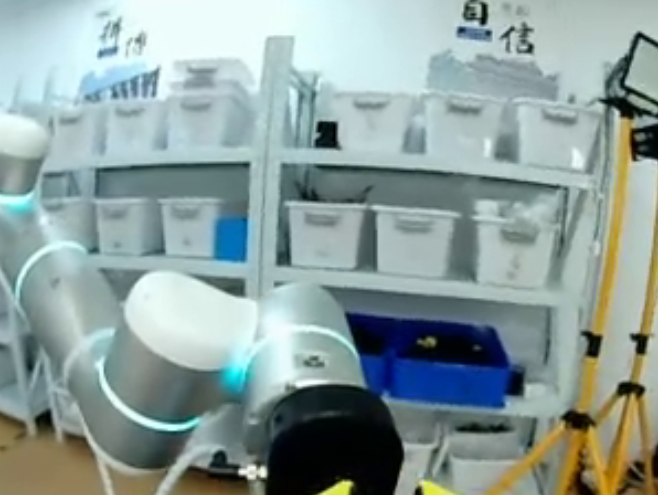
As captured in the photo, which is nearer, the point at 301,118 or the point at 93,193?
the point at 301,118

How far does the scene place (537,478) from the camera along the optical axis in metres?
1.618

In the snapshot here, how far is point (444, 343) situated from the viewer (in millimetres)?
1808

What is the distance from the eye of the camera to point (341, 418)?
0.657 feet

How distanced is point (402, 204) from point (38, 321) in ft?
5.431

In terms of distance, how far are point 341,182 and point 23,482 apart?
1.989 metres

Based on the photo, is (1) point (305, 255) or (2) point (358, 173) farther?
(2) point (358, 173)

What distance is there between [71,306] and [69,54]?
9.115 feet

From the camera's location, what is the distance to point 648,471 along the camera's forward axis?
59.17 inches

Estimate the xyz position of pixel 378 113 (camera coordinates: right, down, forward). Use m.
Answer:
(0.167, -0.483, 1.628)

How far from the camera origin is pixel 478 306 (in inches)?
79.53

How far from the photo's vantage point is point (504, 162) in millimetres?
1475

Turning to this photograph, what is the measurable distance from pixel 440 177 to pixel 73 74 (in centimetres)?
224.3

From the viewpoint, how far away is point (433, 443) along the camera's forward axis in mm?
1617

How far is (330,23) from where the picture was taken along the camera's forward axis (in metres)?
2.068

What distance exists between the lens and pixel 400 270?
1577 mm

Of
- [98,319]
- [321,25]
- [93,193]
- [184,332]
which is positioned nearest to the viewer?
[184,332]

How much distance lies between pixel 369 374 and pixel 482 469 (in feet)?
2.018

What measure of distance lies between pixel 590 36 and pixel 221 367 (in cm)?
224.8

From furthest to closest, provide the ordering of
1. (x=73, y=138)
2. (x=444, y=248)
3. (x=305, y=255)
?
(x=73, y=138)
(x=305, y=255)
(x=444, y=248)

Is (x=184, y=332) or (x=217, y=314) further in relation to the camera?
(x=217, y=314)

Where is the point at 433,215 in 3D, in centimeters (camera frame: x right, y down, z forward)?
(34.3, -11.0, 151.8)

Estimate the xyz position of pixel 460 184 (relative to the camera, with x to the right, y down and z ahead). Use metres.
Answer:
(0.533, -0.269, 1.866)
